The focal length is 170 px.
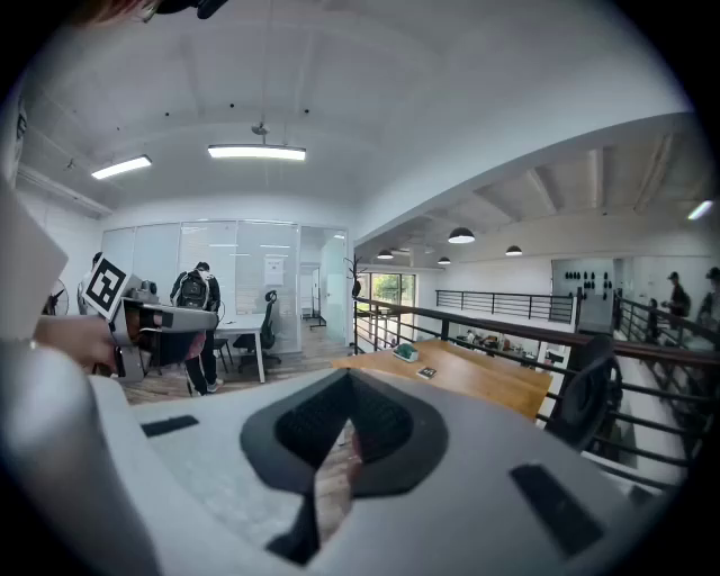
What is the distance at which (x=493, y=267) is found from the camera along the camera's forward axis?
18.261 feet

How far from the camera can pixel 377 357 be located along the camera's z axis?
1.124 meters

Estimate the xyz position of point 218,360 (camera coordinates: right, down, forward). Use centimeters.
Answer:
(-214.4, 119.4, 219.5)

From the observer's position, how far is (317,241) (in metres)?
3.505

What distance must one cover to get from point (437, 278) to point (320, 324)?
6.587 metres

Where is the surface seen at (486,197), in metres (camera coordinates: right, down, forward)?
(3.563, -2.364, 3.489)

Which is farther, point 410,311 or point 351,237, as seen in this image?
point 351,237

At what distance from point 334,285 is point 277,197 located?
2075mm

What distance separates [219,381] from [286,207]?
2.893 meters

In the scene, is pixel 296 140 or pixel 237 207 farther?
pixel 237 207

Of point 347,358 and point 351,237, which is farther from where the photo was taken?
point 351,237

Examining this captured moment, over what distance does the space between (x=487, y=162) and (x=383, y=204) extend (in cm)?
158.5

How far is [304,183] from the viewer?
286.8 centimetres

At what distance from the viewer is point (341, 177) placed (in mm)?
3098

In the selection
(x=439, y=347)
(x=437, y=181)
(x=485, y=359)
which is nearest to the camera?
(x=485, y=359)

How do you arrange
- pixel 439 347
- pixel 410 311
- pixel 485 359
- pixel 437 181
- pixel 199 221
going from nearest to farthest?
pixel 485 359, pixel 439 347, pixel 437 181, pixel 410 311, pixel 199 221

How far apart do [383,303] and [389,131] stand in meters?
2.675

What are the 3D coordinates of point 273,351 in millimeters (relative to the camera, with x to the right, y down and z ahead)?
(-1397, 1166, 2783)

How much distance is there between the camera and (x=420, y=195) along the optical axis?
65.13 inches

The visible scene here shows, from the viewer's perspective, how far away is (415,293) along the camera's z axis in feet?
27.358

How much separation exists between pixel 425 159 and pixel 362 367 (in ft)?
6.823

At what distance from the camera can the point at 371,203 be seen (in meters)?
2.688

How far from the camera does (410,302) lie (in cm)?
851.7
